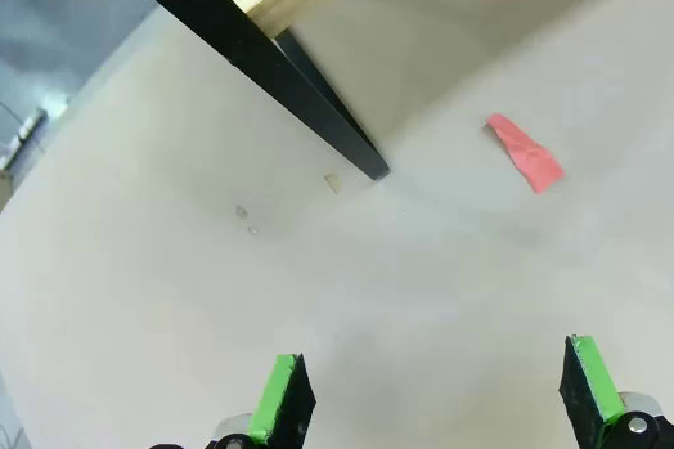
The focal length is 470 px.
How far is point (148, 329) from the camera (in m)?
0.271
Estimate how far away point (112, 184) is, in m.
0.293
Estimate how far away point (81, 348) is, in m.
0.282
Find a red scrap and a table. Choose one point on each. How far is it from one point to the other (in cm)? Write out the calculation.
Red scrap: pixel (524, 149), depth ≈ 24.1 cm
Table: pixel (371, 288), depth ≈ 24.7 cm
Difference in the image plane ≈ 11.0 cm
Depth difference = 24.7 − 24.1 = 0.6 cm
Straight-line distance = √(difference in the image plane² + depth difference²) = √(11.0² + 0.6²) = 11.0 cm
